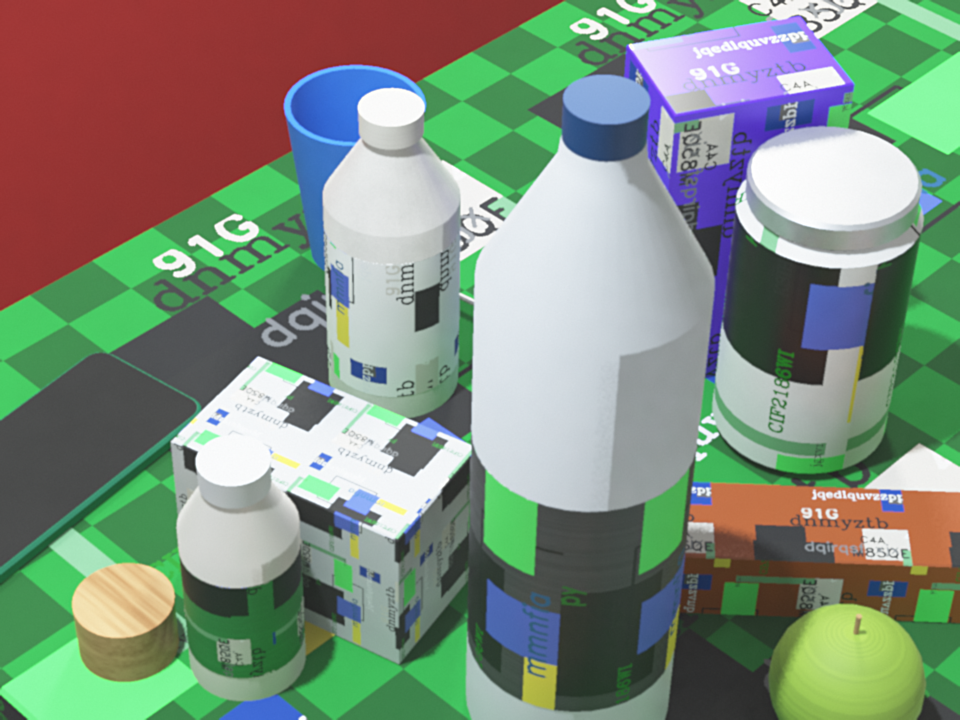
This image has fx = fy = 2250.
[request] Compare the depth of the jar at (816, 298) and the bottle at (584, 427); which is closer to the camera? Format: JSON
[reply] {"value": "bottle"}
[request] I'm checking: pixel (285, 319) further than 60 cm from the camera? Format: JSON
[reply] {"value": true}
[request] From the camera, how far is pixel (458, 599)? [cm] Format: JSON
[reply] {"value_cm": 101.8}
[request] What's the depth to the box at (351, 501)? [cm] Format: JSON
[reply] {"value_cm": 95.3}
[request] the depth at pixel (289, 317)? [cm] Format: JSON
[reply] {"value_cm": 116.6}
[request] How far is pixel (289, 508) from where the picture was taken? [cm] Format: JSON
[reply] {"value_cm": 93.2}
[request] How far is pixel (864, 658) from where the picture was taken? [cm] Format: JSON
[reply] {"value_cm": 91.8}
